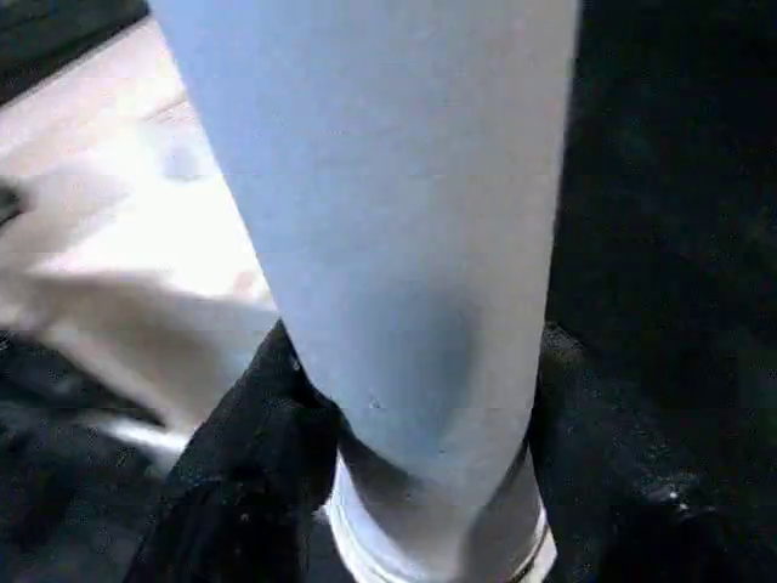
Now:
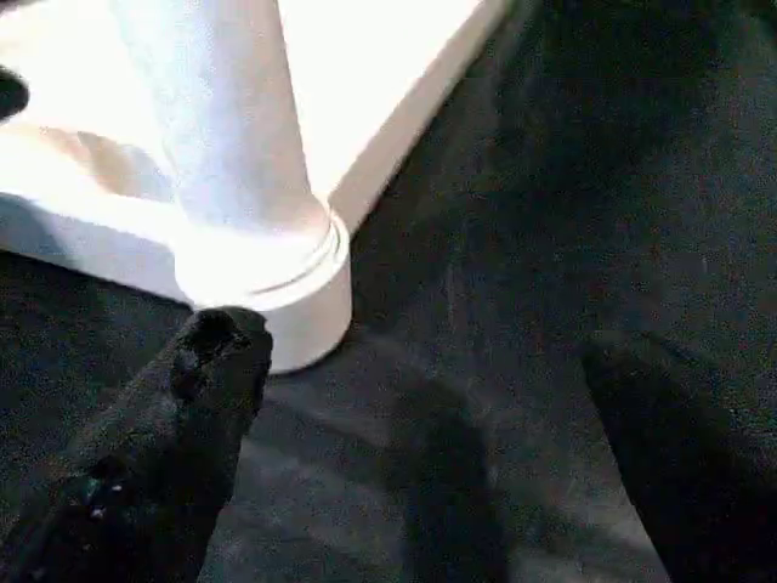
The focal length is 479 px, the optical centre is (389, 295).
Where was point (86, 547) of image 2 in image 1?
on the gripper
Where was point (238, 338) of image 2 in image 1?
on the gripper
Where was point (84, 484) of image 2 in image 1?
on the gripper
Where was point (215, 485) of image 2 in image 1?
on the gripper
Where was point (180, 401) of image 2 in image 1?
on the gripper
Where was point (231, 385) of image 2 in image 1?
on the gripper
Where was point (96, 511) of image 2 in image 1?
on the gripper
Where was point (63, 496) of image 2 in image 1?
on the gripper
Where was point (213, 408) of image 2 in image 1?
on the gripper
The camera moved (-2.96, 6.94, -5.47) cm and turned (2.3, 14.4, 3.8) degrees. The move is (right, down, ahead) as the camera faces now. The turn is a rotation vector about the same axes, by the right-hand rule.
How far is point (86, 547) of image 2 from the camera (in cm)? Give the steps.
In image 1: it moves with the camera, so can't triangulate
Depth: about 5.0 cm
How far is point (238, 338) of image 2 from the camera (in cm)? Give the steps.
In image 1: it moves with the camera, so can't triangulate
Depth: about 8.2 cm
